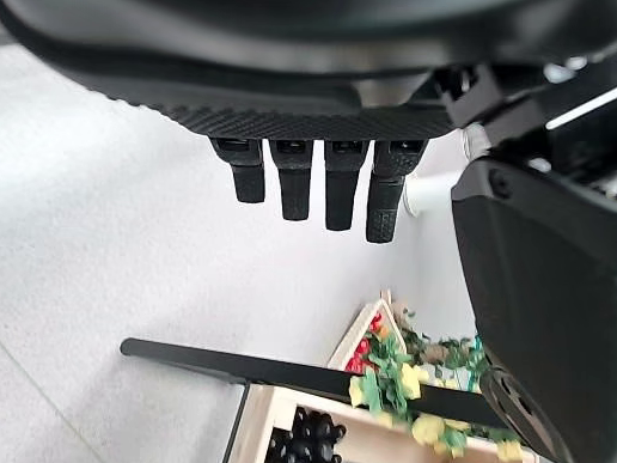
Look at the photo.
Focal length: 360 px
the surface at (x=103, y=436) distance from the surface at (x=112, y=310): 0.204 meters
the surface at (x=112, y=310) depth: 0.615 meters
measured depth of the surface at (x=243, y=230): 0.892 meters
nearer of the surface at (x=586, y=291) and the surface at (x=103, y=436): the surface at (x=586, y=291)
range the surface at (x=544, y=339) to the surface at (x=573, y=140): 0.034 meters
